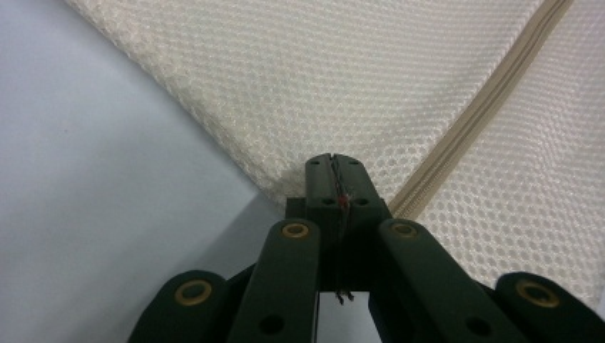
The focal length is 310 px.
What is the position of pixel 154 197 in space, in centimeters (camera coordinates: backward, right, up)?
(-10.2, -4.9, -0.9)

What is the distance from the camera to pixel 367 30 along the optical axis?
0.14 m

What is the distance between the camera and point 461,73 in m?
0.14

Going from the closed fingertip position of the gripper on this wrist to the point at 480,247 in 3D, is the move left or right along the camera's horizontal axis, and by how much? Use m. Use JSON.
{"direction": "right", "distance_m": 0.048}

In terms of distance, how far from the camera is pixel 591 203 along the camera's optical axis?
13.1 centimetres

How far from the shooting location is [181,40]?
11.7cm

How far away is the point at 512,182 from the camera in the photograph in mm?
125

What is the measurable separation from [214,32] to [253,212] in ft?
0.24

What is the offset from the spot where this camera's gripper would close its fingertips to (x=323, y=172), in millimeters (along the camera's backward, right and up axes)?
(23, -4, 2)

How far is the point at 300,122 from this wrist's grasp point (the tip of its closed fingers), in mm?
24

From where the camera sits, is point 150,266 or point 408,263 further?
point 150,266

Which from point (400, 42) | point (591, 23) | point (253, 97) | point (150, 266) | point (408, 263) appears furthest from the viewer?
point (591, 23)

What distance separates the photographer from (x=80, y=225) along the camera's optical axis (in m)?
0.10

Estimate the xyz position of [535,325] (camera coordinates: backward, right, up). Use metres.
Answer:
(-0.052, 0.039, -0.026)

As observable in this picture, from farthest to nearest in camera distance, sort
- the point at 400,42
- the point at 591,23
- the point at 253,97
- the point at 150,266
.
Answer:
1. the point at 591,23
2. the point at 400,42
3. the point at 253,97
4. the point at 150,266

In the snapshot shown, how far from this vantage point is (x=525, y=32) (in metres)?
0.15

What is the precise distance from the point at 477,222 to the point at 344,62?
80mm

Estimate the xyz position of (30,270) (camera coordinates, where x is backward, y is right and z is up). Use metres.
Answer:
(-0.090, -0.079, -0.029)

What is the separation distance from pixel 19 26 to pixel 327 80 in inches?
4.47

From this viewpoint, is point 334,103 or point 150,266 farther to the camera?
point 334,103

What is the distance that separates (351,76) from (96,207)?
105 millimetres

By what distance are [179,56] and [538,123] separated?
0.15 metres

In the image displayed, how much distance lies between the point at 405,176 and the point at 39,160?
0.389 ft

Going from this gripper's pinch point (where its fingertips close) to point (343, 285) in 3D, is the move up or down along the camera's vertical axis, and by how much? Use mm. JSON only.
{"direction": "down", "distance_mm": 27}

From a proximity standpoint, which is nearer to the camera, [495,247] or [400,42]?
[495,247]

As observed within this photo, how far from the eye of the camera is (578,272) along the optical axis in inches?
4.09

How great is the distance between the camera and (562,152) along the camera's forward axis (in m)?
0.14
